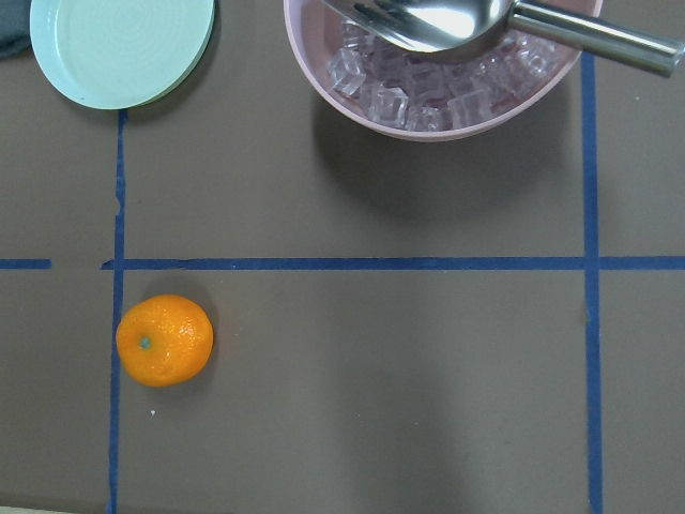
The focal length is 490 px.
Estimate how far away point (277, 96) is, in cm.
43.2
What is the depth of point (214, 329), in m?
0.434
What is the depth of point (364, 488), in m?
0.403
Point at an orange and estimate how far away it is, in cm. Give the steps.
Pixel: (165, 334)
Opposite edges: (145, 300), (184, 380)
Apparent size = sqrt((184 - 145)^2 + (380 - 300)^2) = 89 px
Real size: about 7.2 cm
Distance = focal length * real size / apparent size = 490 * 7.2 / 89 = 39.6 cm
